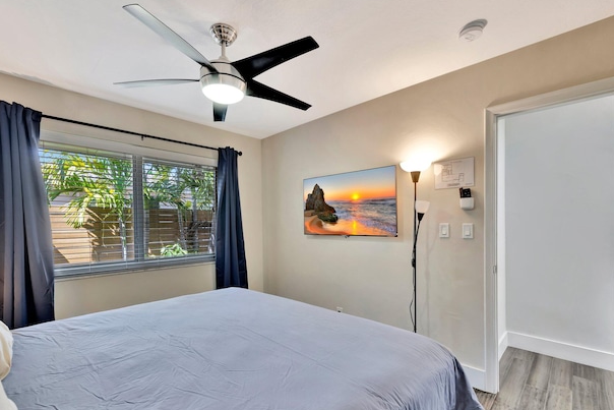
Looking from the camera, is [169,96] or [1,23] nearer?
[1,23]

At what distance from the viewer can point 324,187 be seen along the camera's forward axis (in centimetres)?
326

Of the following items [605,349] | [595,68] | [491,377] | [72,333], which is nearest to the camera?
[72,333]

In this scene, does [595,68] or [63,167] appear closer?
[595,68]

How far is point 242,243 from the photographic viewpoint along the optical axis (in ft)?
11.7

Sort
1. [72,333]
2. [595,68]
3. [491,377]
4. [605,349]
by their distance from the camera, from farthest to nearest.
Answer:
[605,349] → [491,377] → [595,68] → [72,333]

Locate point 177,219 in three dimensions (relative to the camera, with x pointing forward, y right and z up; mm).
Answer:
(3199, -1467, -163)

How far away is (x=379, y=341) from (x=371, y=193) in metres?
1.69

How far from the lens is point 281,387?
1032mm

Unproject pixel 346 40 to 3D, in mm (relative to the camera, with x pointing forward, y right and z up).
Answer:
(1926, 256, 1089)

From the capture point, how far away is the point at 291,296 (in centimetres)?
365

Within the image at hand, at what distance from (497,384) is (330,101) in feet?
9.09

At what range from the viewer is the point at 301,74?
234cm

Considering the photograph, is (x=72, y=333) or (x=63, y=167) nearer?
(x=72, y=333)

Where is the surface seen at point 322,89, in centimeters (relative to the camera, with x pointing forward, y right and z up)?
(261, 14, 104)

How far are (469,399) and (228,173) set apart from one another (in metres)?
3.07

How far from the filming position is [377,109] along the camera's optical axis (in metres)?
2.85

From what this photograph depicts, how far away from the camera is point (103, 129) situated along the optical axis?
268 centimetres

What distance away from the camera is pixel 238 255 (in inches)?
140

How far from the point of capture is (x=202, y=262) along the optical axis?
11.0ft

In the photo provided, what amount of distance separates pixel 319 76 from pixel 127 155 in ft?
6.72

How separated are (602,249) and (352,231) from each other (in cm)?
227

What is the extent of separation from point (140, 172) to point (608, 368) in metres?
4.69
